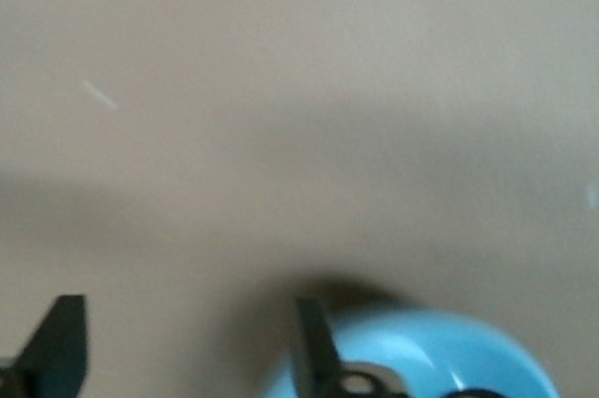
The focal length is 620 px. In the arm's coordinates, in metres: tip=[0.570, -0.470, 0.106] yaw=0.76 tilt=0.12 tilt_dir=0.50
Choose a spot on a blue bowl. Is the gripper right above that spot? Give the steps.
Blue bowl: at (461, 360)
Spot straight below the gripper: (174, 237)
Error right in the image: about 0.119 m
Error up in the image: about -0.054 m
Image right, in the arm's axes = (cos(yaw), sin(yaw)) = (cos(0.76), sin(0.76)) = (0.725, 0.689)
Image up, in the arm's axes = (-sin(yaw), cos(yaw)) = (-0.689, 0.725)
Move = error right * image right + error up * image up = 0.119 * (0.725, 0.689) + (-0.054) * (-0.689, 0.725) = (0.123, 0.043) m
Goal = tip + move = (0.570, -0.470) + (0.123, 0.043) = (0.693, -0.427) m
Length of the move = sqrt(0.123^2 + 0.043^2) = 0.130 m
Lined up (within 0.02 m)? 0.130 >= 0.02, so no
